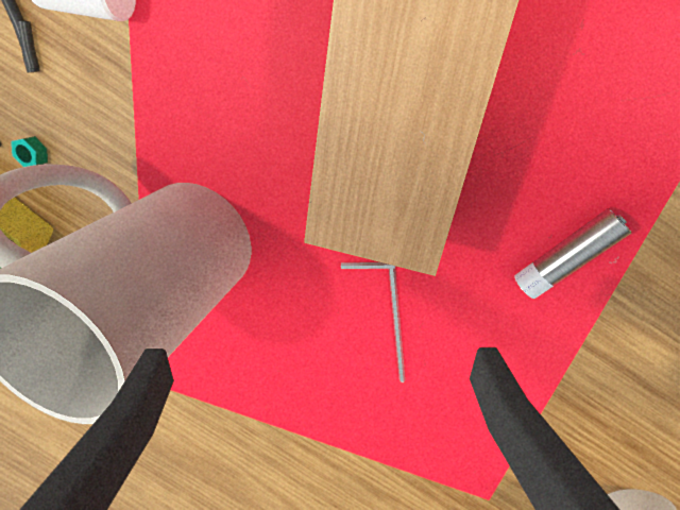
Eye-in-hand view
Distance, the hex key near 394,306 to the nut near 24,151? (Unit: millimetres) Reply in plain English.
A string stretched from the hex key near 394,306 to the nut near 24,151 would measure 236 mm.
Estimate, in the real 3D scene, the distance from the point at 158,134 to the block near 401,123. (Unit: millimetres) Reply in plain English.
The distance separating the point at 158,134 and the block near 401,123 is roughly 144 mm.
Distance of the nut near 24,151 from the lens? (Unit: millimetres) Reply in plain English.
In this image, the depth of the nut near 24,151 is roughly 252 mm.
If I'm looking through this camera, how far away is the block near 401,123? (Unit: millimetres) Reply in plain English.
The block near 401,123 sits 148 mm from the camera.
